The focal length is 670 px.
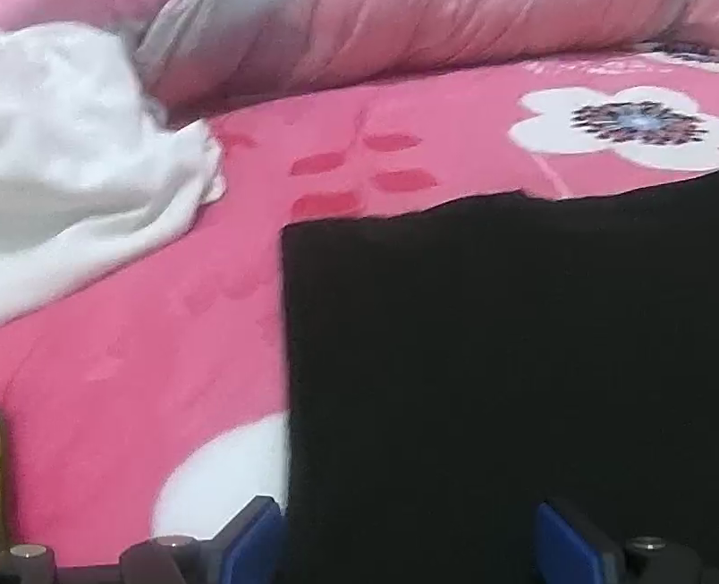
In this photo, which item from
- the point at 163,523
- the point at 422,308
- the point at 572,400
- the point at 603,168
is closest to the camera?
the point at 163,523

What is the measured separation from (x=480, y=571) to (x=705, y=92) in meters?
0.676

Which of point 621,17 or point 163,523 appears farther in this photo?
point 621,17

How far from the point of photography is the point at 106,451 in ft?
0.744

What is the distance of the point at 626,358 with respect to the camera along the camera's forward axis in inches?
9.46

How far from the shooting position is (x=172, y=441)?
0.229m

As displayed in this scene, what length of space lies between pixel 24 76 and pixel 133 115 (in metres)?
0.101

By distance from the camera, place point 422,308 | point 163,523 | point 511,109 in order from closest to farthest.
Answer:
point 163,523 → point 422,308 → point 511,109

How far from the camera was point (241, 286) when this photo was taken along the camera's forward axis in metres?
0.330

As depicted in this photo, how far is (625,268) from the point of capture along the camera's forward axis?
30.2 cm

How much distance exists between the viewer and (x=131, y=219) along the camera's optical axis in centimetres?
38.8

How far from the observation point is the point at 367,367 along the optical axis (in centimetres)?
24.7

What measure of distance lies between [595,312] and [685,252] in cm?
8.6

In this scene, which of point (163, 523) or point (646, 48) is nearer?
point (163, 523)

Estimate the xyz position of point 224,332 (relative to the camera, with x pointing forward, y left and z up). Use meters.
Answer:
(0.292, 0.060, -0.017)

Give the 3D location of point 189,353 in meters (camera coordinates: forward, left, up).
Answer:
(0.279, 0.073, -0.026)

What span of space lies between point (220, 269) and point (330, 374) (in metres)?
0.130

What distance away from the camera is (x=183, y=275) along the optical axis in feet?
1.145

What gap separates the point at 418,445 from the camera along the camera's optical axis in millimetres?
208

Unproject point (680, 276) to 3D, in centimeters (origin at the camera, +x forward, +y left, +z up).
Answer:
(29.3, -15.3, 1.0)

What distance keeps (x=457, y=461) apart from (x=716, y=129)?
50.3 cm

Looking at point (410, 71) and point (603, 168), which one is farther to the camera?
point (410, 71)

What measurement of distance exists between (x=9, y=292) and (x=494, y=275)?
256mm
